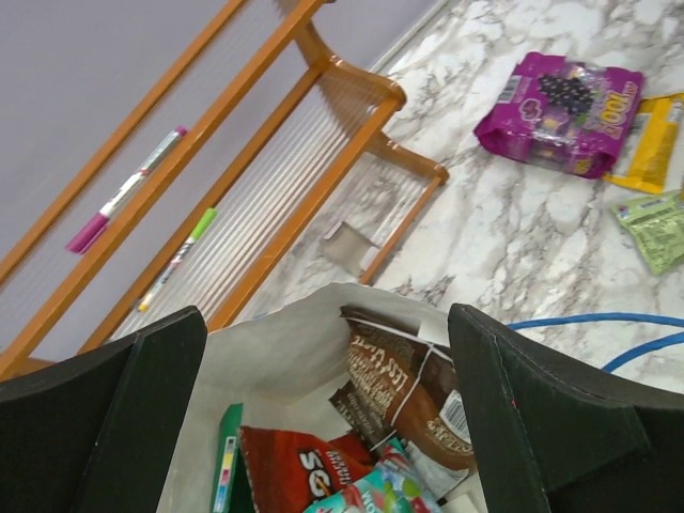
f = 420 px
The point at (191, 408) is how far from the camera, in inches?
13.7 inches
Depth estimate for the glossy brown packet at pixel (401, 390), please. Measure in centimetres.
36.9 centimetres
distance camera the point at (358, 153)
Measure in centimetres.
46.4 centimetres
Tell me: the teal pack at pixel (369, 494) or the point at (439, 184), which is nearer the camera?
The teal pack at pixel (369, 494)
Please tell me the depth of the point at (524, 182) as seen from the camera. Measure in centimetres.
55.6 centimetres
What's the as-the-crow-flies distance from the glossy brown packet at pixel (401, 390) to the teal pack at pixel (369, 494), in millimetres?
97 millimetres
